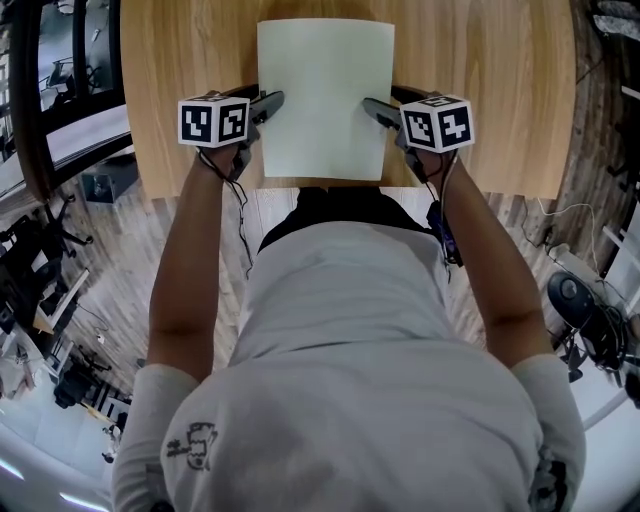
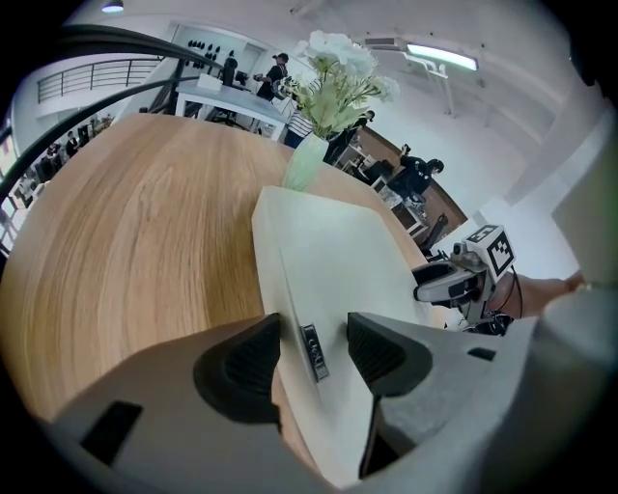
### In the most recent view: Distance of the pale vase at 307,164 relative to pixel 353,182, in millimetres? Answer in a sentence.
In the real scene, pixel 353,182 and the pale vase at 307,164 are separated by 532mm, point to point.

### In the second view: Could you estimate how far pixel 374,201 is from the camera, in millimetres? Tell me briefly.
Pixel 374,201 appears at a camera distance of 699mm.

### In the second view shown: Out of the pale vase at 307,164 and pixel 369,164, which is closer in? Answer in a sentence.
Comparing the pale vase at 307,164 with pixel 369,164, the nearer to the camera is the pale vase at 307,164.

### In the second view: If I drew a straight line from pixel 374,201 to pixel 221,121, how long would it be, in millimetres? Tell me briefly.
The distance from pixel 374,201 to pixel 221,121 is 3006mm.

